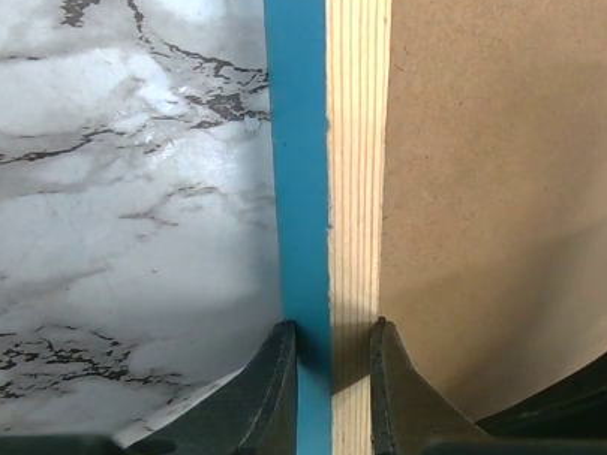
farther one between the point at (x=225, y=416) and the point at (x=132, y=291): The point at (x=132, y=291)
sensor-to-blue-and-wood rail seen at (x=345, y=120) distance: 4.4 inches
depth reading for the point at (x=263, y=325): 5.8 inches
